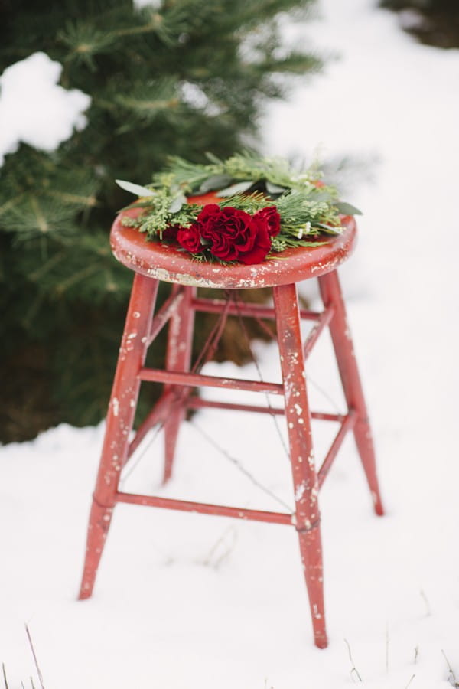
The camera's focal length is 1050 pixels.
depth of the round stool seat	1.28 m
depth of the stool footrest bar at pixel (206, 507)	1.44 m
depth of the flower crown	1.36 m
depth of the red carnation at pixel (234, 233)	1.28 m
